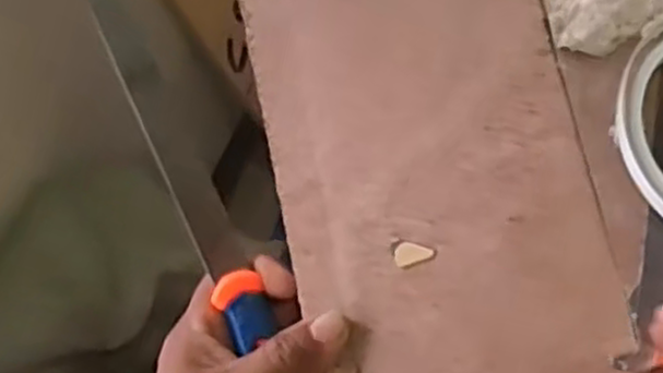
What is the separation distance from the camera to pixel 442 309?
1.191 feet

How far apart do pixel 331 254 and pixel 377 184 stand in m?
0.040

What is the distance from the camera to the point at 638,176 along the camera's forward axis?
2.264 feet

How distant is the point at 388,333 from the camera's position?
36.9 centimetres

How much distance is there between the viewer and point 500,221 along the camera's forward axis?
0.360 metres

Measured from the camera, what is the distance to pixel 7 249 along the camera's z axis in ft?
3.331

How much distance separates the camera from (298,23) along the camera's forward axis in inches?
16.18

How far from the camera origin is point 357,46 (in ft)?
1.312

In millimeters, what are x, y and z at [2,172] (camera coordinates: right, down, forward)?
(-366, -14, 987)

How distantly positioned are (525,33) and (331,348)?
0.170 meters

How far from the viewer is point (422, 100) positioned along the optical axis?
1.270ft

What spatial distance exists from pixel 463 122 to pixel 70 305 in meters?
0.831

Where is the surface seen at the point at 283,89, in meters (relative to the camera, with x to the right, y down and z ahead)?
(-0.022, -0.048, 0.411)

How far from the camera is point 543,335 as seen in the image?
346mm

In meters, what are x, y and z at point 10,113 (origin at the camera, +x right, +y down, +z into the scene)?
(-0.354, -0.081, 0.980)

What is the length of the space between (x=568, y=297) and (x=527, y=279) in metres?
0.020

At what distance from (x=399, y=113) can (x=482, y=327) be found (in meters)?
0.109
